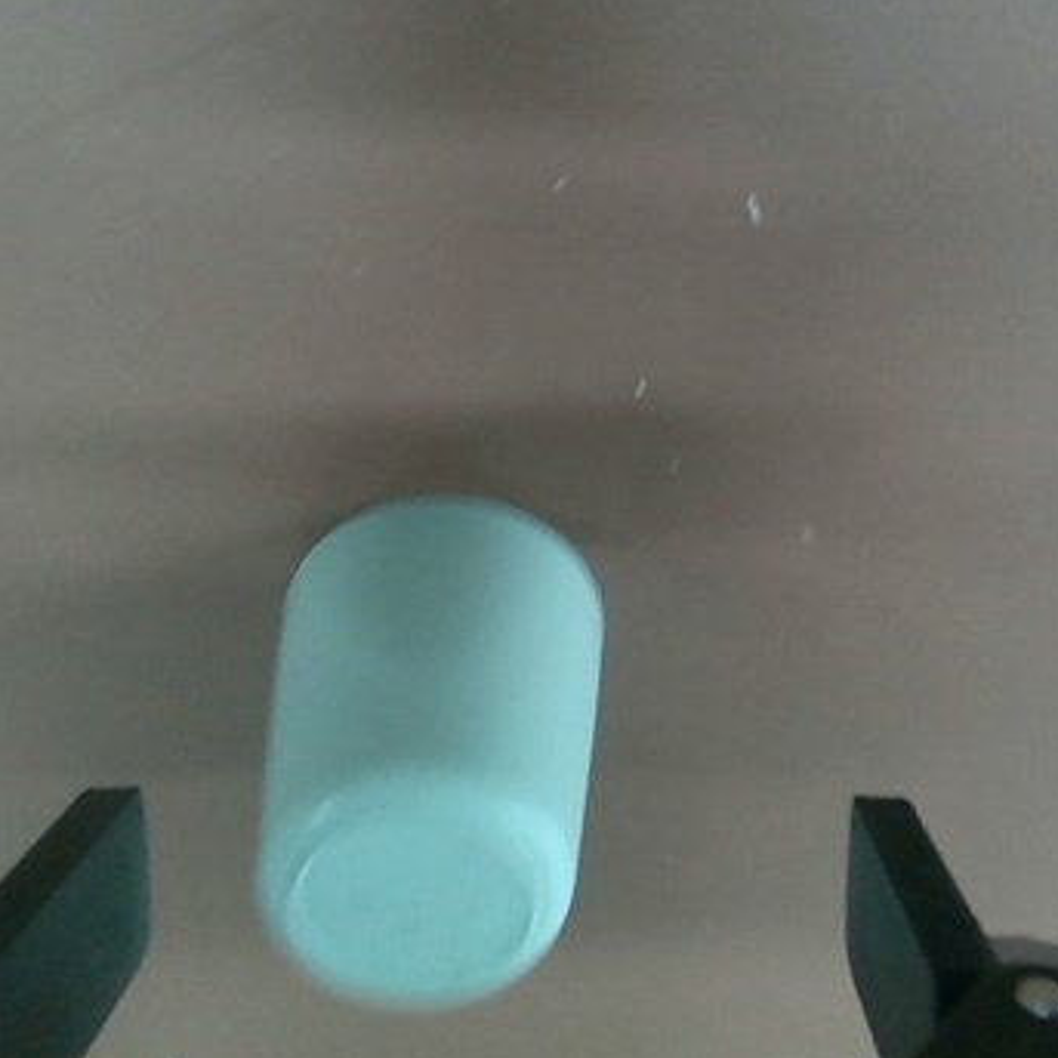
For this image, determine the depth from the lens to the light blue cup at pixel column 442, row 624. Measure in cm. 23.6
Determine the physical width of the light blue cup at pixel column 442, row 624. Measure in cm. 6.2
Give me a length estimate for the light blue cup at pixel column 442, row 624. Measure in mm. 102
